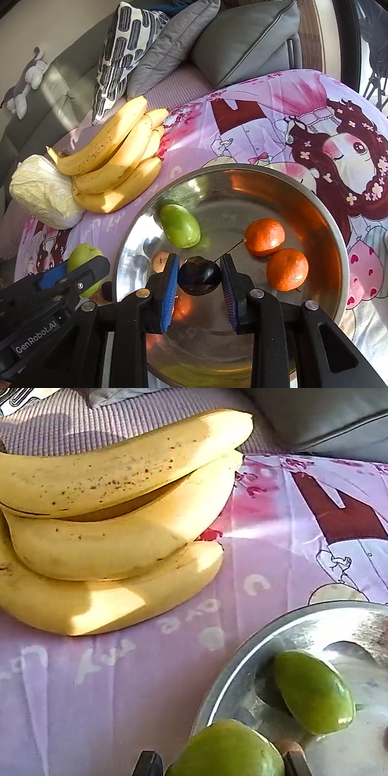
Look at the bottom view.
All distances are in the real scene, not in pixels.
The direct distance between pixel (233,659) and pixel (328,439) works out to 350 mm.
The depth at pixel (309,659) is 190 mm.
Looking through the camera, pixel (59,722) is about 185 mm away.
Measured from the camera, pixel (328,439) is 405 mm away.
The distance between the lens and pixel (18,402) is 423 mm.
